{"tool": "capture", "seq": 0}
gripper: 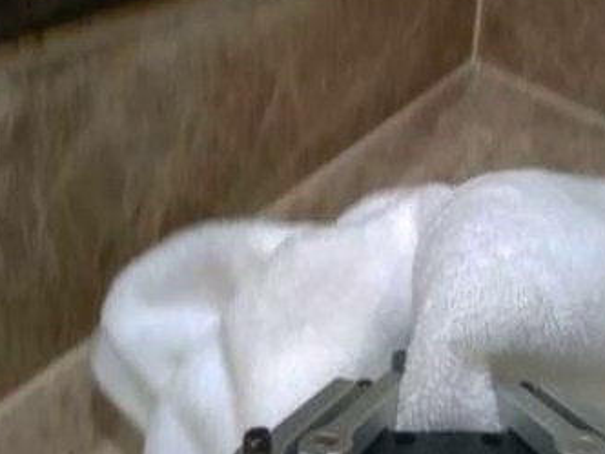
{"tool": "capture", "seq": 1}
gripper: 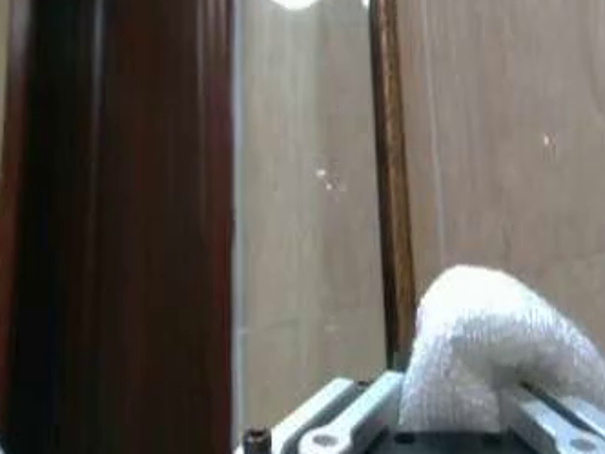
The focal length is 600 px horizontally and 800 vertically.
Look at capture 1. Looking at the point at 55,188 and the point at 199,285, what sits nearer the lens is the point at 199,285.
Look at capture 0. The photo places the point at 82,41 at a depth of 0.283 m.
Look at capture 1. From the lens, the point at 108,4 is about 1.482 m away.
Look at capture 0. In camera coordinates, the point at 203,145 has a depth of 0.349 m.
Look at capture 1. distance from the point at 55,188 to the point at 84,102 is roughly 0.161 m
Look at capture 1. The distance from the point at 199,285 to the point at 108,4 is 0.662 m.
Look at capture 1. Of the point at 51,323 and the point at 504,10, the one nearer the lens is the point at 504,10.
